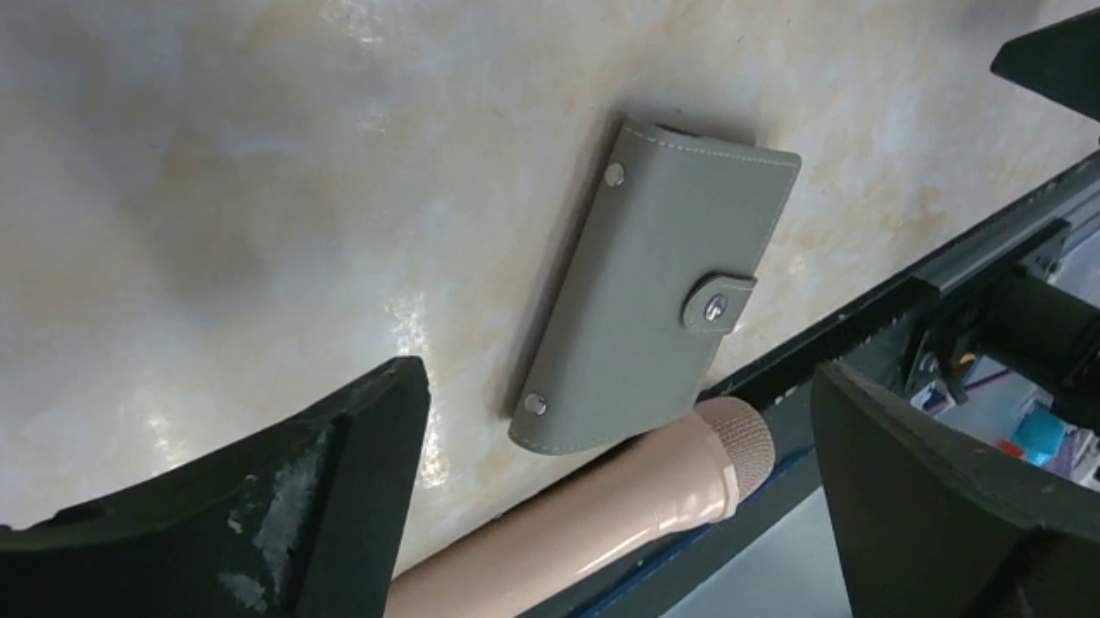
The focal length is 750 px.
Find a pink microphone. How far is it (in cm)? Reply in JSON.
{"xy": [658, 491], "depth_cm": 28.3}
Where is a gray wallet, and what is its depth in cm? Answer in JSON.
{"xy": [695, 190], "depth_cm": 21.2}
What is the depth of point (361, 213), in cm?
16.6
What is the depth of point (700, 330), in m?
0.246
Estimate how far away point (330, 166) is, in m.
0.155
